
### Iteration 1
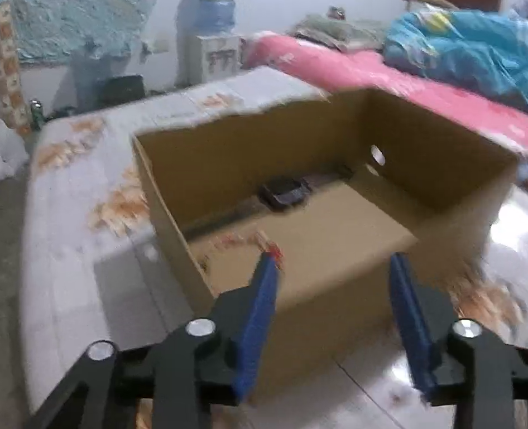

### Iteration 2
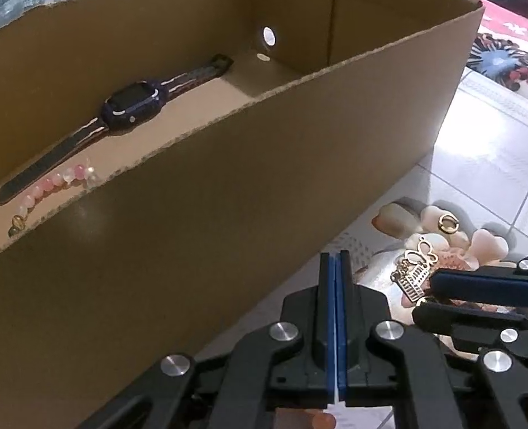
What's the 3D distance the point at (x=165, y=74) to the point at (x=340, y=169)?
Approximately 22.1 cm

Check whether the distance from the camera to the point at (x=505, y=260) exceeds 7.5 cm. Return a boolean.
True

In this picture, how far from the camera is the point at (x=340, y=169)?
Approximately 12.6 cm

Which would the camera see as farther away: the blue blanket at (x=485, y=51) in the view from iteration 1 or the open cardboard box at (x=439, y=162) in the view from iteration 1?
The blue blanket

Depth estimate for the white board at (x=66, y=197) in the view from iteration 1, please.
Approximately 41.0 cm

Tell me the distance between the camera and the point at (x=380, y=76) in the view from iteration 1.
Approximately 68.8 cm

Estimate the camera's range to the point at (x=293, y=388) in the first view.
Approximately 22.5 cm

